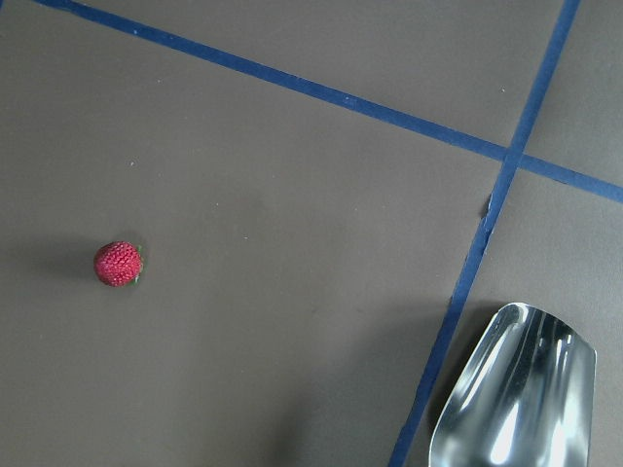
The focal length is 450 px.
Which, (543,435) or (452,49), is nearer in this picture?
(543,435)

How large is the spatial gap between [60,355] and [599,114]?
424 mm

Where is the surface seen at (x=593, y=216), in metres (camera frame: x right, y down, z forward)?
(0.192, -0.011, 0.307)

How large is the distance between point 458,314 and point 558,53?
0.192 metres

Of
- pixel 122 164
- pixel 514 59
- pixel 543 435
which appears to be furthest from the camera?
pixel 122 164

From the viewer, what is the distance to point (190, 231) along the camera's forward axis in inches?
13.00

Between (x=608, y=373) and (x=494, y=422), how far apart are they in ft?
0.301

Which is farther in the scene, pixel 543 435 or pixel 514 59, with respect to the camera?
pixel 514 59

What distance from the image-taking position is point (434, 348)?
12.49 inches

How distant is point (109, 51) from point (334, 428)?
0.322m

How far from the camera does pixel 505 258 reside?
312 millimetres

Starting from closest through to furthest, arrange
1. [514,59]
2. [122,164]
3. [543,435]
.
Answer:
[543,435]
[514,59]
[122,164]

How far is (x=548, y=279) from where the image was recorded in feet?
1.018

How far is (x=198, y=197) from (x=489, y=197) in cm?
20.7

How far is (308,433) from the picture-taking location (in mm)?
325

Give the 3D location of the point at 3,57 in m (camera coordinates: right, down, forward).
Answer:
(-0.235, -0.132, 0.339)

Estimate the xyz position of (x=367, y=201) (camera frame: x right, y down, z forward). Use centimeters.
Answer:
(3.9, -2.1, 31.9)

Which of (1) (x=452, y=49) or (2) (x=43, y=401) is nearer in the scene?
(1) (x=452, y=49)

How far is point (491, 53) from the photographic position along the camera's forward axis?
0.311 m

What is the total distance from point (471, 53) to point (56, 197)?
0.319m

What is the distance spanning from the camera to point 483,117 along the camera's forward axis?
31.2 centimetres

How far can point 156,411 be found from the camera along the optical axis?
0.334 metres

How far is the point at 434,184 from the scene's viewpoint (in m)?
0.315
